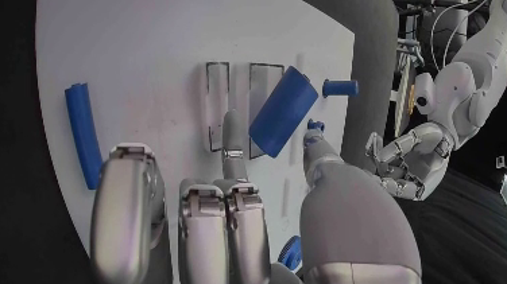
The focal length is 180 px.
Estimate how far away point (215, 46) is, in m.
0.126
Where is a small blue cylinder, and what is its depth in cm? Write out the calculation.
Location: (294, 94)
Endpoints: (266, 101), (299, 123)
Size in pixels = sqrt((299 - 266)^2 + (123 - 101)^2) = 40 px
Actual size ≈ 2.9 cm
Depth = focal length * actual size / size in pixels = 180 * 2.9 / 40 = 13.1 cm
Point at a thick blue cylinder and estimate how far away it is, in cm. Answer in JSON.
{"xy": [331, 88], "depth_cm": 21.9}
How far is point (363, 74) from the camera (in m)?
0.345
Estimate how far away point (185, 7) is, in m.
0.102
